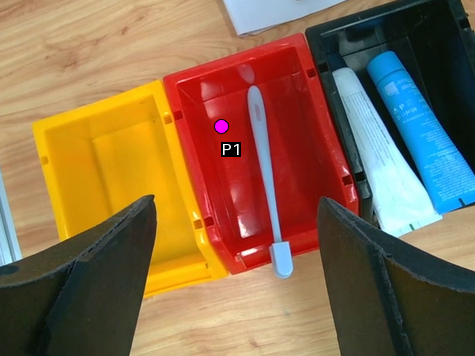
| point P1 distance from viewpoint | 35.9 centimeters |
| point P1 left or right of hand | left |
